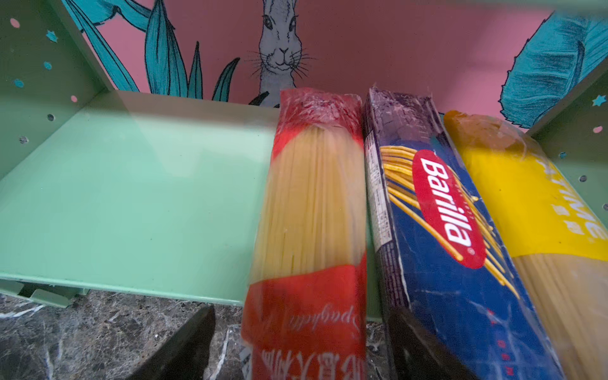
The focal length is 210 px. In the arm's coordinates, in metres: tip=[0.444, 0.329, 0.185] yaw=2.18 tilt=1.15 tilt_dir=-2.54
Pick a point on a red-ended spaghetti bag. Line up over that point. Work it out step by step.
Red-ended spaghetti bag: at (313, 214)
Where the gripper would land: (299, 318)
Offset right in the picture: about 0.008 m
Offset up in the picture: about 0.049 m
Picture right, in the arm's axes = (cos(yaw), sin(yaw)) = (cos(2.18), sin(2.18)) = (-0.572, 0.820)
Picture up, in the arm's axes = (-sin(yaw), cos(yaw)) = (-0.820, -0.572)
Move = offset right * picture right + offset up * picture up = 0.008 * (-0.572, 0.820) + 0.049 * (-0.820, -0.572) = (-0.045, -0.021) m
New position = tip + move = (0.444, 0.329) + (-0.045, -0.021) = (0.399, 0.308) m
Length of the move = sqrt((-0.045)^2 + (-0.021)^2) = 0.050 m
Lined up already (within 0.02 m)? 0.050 >= 0.02, so no
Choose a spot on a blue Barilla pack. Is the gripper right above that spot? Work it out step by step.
Blue Barilla pack: at (444, 214)
Where the gripper would land: (299, 318)
Offset right in the picture: about 0.084 m
Offset up in the picture: about 0.049 m
Picture right, in the arm's axes = (cos(yaw), sin(yaw)) = (cos(2.18), sin(2.18)) = (-0.572, 0.820)
Picture up, in the arm's axes = (-sin(yaw), cos(yaw)) = (-0.820, -0.572)
Move = offset right * picture right + offset up * picture up = 0.084 * (-0.572, 0.820) + 0.049 * (-0.820, -0.572) = (-0.088, 0.041) m
New position = tip + move = (0.444, 0.329) + (-0.088, 0.041) = (0.356, 0.370) m
Length of the move = sqrt((-0.088)^2 + 0.041^2) = 0.097 m
Lined up (within 0.02 m)? 0.097 >= 0.02, so no
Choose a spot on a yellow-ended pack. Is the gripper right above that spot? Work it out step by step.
Yellow-ended pack: at (533, 203)
Where the gripper would land: (299, 318)
Offset right in the picture: about 0.168 m
Offset up in the picture: about 0.069 m
Picture right, in the arm's axes = (cos(yaw), sin(yaw)) = (cos(2.18), sin(2.18)) = (-0.572, 0.820)
Picture up, in the arm's axes = (-sin(yaw), cos(yaw)) = (-0.820, -0.572)
Move = offset right * picture right + offset up * picture up = 0.168 * (-0.572, 0.820) + 0.069 * (-0.820, -0.572) = (-0.153, 0.098) m
New position = tip + move = (0.444, 0.329) + (-0.153, 0.098) = (0.291, 0.427) m
Length of the move = sqrt((-0.153)^2 + 0.098^2) = 0.182 m
Lined up (within 0.02 m)? 0.182 >= 0.02, so no
